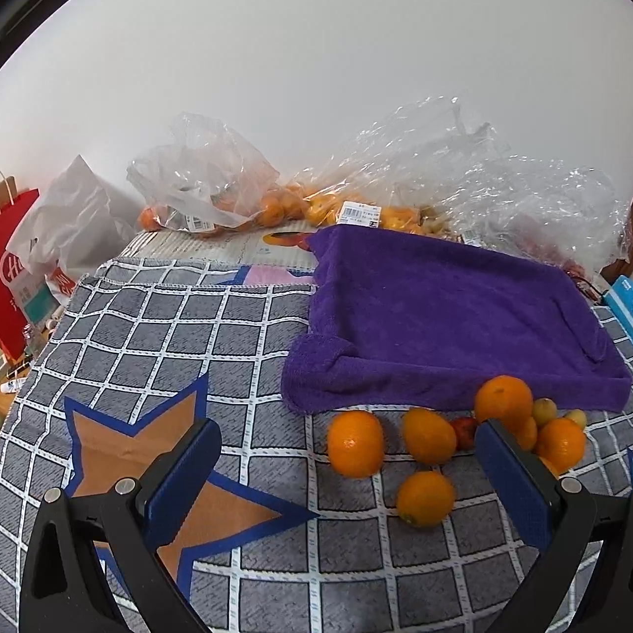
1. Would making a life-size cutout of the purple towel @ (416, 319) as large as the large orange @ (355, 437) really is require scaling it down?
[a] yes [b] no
[a] yes
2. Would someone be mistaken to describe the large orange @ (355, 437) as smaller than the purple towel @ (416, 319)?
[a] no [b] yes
[a] no
